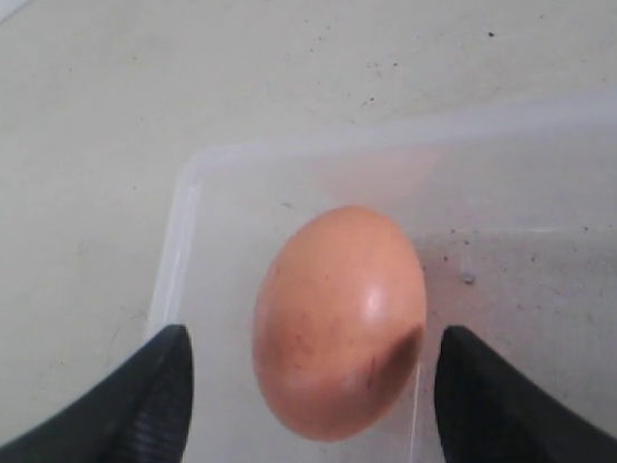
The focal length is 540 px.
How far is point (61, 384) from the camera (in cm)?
25.9
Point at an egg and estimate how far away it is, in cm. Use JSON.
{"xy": [338, 322], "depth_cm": 12.0}
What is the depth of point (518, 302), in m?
0.143
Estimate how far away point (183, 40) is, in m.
0.265
